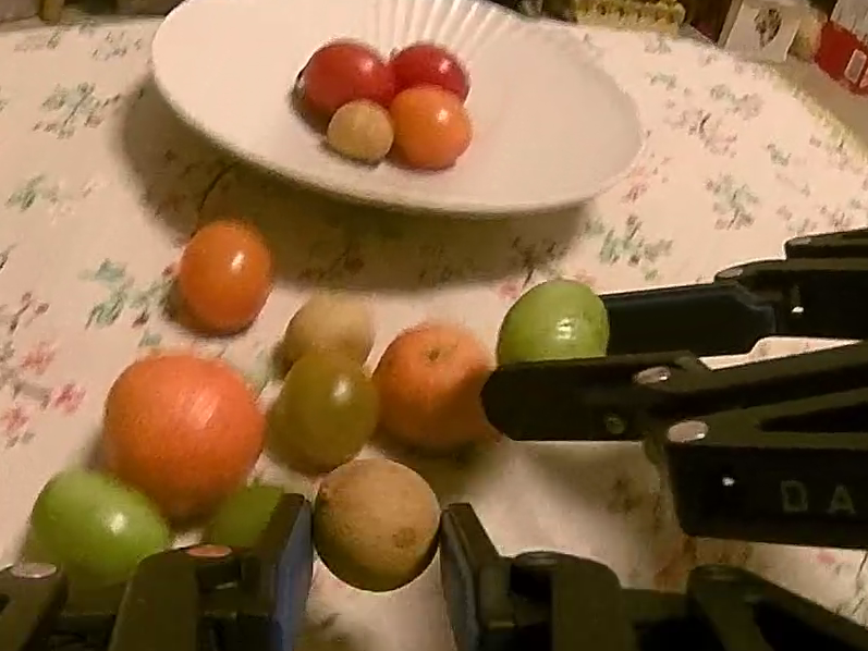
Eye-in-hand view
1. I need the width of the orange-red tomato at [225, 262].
Roughly 3.0cm.
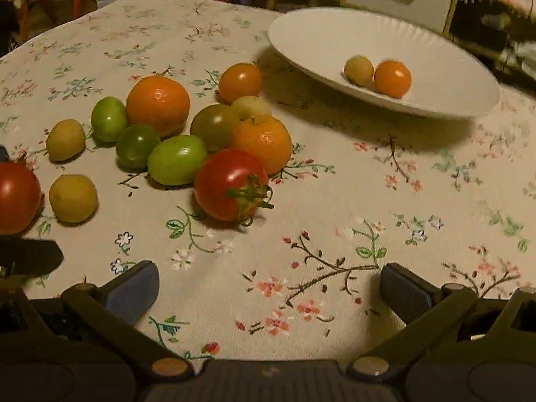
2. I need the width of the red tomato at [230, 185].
Roughly 3.5cm.
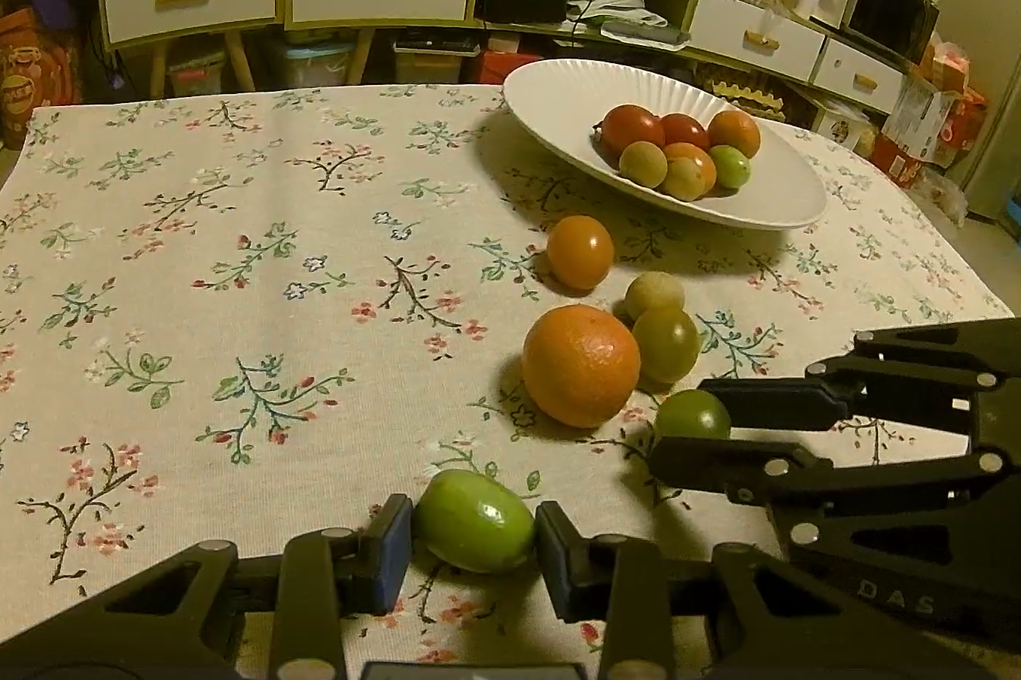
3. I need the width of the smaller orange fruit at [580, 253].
Roughly 3.1cm.
